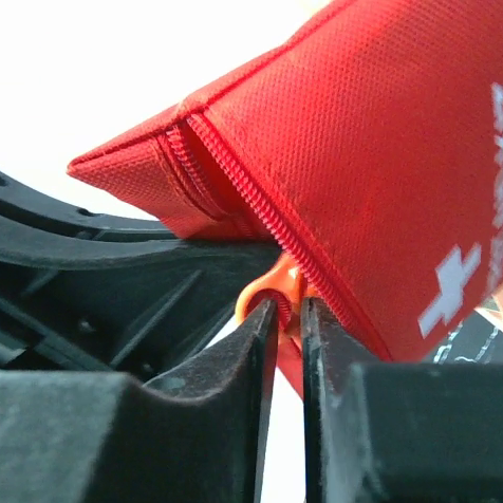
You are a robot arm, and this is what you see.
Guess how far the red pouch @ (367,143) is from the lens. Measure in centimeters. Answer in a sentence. The image puts the red pouch @ (367,143) at a depth of 9.8 cm.
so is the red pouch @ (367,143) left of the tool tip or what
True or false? false
